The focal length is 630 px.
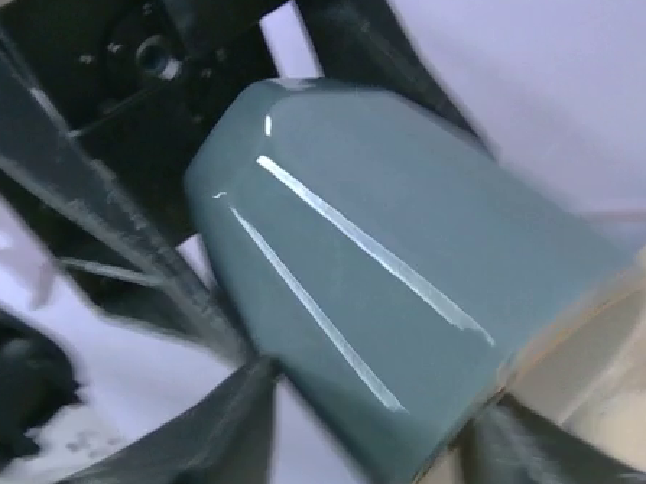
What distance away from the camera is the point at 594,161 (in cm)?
61.8

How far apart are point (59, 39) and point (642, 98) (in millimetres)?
570

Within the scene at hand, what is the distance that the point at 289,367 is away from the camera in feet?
0.437

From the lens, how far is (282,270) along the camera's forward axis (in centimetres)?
13.6

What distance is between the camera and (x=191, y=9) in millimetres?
195

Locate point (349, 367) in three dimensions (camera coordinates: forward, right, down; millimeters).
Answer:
(119, 5, 24)

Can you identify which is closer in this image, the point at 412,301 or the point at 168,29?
the point at 412,301

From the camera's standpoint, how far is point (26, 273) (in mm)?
695

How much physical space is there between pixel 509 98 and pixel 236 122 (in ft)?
1.649

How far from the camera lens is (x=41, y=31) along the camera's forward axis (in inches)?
7.20

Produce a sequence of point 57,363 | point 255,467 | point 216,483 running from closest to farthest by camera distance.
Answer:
1. point 216,483
2. point 255,467
3. point 57,363

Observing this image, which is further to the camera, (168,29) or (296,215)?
(168,29)

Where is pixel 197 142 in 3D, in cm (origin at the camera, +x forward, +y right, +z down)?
(21.0, -4.0, -3.2)

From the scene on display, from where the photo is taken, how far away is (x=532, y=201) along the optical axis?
0.127 metres

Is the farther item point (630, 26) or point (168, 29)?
point (630, 26)

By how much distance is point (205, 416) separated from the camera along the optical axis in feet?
0.331

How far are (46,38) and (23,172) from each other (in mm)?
51

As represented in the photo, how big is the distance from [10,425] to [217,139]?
32.8 cm

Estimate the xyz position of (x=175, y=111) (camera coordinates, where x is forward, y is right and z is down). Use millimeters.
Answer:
(204, -45, -40)

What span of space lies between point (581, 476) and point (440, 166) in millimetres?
74

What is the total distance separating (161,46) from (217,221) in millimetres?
75

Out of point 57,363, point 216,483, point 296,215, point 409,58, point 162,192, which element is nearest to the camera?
point 216,483

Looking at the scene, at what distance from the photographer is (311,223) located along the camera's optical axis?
0.134m
